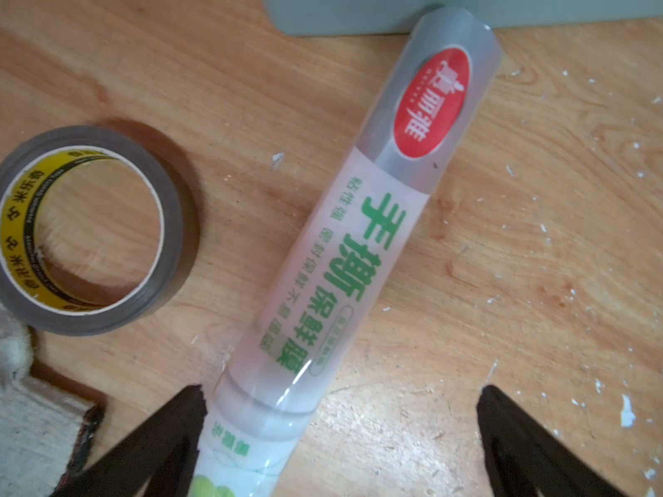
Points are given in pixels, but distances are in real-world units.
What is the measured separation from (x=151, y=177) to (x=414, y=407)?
19.1 centimetres

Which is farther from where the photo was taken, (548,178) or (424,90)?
(548,178)

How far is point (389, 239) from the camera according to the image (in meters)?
0.122

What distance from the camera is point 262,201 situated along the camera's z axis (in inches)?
6.44

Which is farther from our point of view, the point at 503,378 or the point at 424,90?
the point at 503,378

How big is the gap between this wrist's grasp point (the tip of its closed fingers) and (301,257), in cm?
5.4

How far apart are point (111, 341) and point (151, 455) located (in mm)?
118

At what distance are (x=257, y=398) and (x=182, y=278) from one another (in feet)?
0.255

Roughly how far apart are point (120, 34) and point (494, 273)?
26.0cm

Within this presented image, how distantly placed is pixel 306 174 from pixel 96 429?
17.7cm

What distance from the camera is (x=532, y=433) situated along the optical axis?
0.072 metres

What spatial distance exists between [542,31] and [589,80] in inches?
1.67

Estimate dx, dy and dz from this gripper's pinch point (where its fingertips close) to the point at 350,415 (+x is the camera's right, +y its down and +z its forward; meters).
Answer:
(0.010, 0.045, 0.072)

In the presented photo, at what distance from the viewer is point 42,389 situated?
0.150 meters

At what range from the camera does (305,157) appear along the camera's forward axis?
16.4 centimetres

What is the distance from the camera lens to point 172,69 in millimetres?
162

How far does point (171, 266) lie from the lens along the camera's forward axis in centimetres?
14.3

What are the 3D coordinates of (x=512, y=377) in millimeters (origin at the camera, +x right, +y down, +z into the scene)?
(112, 75, 172)

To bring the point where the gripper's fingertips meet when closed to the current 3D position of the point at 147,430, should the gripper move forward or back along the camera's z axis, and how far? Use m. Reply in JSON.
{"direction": "back", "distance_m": 0.023}

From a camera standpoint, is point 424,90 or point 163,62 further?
point 163,62

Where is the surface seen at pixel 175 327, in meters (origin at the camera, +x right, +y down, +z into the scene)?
(-0.089, 0.042, 0.162)

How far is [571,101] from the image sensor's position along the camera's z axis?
0.173 metres

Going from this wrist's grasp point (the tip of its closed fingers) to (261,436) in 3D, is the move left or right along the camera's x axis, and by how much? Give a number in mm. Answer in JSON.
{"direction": "left", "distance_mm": 31}

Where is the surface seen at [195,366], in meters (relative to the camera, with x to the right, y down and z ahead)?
(-0.078, 0.063, 0.162)

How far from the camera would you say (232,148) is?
16.3 centimetres
